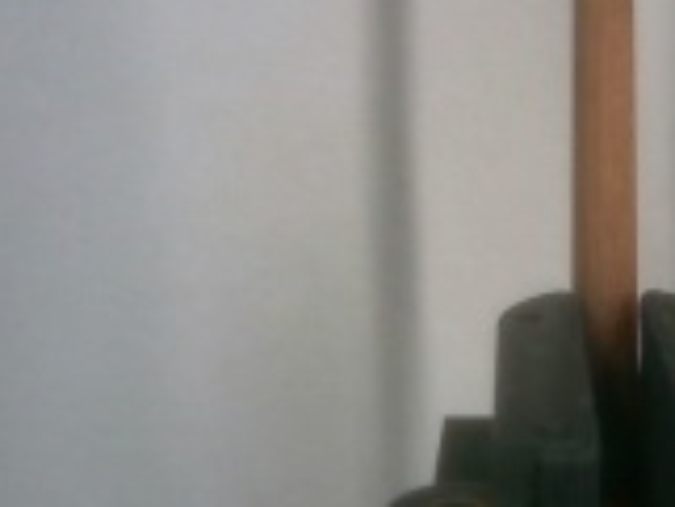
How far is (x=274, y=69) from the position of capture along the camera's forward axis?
17.6 centimetres

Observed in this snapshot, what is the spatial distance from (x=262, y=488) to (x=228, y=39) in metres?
0.082

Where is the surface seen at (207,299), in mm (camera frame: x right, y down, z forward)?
(-22, 8, 170)

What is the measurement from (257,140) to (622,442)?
105 mm

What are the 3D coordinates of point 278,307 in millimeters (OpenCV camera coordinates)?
(-10, 10, 170)

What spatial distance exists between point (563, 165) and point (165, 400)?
85 mm

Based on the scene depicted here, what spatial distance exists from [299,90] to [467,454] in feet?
0.367

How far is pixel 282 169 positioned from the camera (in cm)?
17.3

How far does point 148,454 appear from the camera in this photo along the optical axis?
0.167 metres

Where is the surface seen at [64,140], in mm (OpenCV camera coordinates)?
(-46, -19, 174)

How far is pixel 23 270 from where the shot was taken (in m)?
0.171

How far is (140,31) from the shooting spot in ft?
0.579

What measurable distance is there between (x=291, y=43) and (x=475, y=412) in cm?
7.6

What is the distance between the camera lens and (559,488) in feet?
0.215

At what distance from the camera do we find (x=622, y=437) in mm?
85

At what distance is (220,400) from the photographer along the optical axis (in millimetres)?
168

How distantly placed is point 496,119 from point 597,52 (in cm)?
8.5

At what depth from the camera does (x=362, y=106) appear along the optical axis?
175 mm
